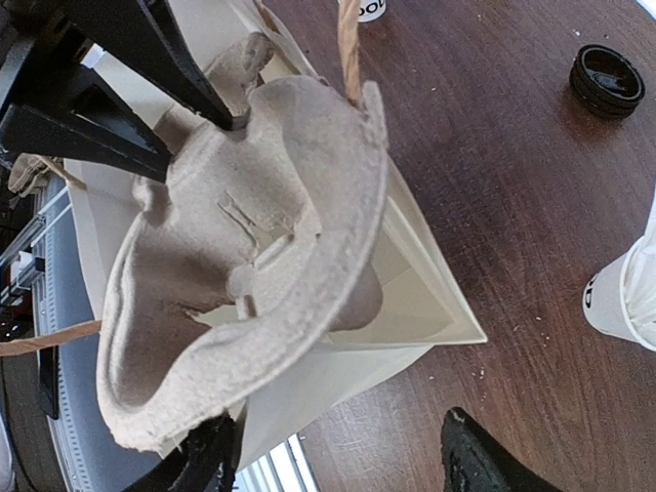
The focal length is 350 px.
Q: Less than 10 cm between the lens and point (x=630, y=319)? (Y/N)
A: N.
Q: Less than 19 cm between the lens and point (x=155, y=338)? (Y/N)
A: Y.
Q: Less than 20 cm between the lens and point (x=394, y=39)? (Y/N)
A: N.
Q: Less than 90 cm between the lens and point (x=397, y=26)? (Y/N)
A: Y.
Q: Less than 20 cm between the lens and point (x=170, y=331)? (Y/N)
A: Y.
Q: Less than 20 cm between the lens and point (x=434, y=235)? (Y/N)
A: N.
